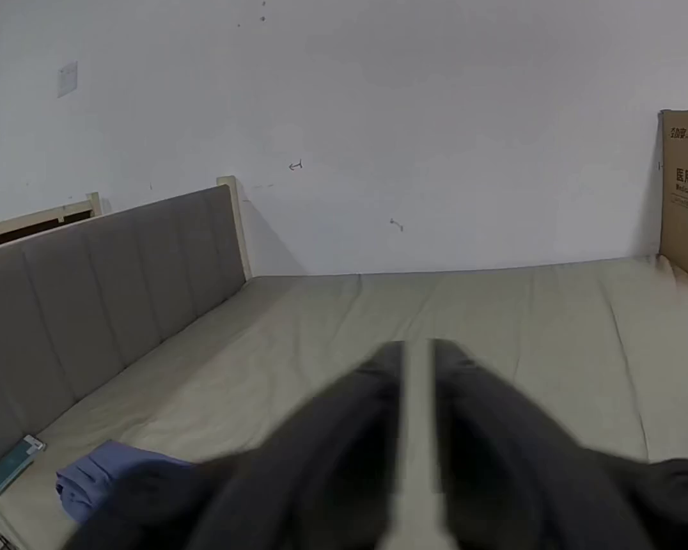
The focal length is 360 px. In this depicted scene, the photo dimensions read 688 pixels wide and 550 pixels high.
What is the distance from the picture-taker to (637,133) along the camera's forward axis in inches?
32.92

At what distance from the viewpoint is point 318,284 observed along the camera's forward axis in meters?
1.238

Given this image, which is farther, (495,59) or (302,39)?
(302,39)

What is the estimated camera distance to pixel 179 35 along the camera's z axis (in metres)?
1.173

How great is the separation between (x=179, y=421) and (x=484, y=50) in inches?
48.86

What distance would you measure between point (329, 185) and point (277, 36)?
1.853 ft

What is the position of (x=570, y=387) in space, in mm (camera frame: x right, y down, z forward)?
(379, 218, 543)

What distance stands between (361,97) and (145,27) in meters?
1.083

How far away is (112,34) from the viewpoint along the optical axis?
126.8 centimetres

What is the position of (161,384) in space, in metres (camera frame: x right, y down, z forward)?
(-0.410, 0.257, 0.751)

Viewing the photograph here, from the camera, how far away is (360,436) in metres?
0.078

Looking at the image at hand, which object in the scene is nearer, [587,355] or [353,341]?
[587,355]

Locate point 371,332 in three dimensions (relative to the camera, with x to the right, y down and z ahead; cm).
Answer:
(6.4, 13.9, 88.1)

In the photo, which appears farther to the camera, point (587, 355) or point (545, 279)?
point (545, 279)

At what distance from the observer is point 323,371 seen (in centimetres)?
75.3

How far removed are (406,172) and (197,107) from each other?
0.853m

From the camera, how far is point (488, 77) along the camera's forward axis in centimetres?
92.7

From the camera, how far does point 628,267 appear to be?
0.905 metres

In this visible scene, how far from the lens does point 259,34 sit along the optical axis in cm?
108.3

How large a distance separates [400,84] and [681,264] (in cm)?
108.9

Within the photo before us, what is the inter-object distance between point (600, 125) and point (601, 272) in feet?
1.557
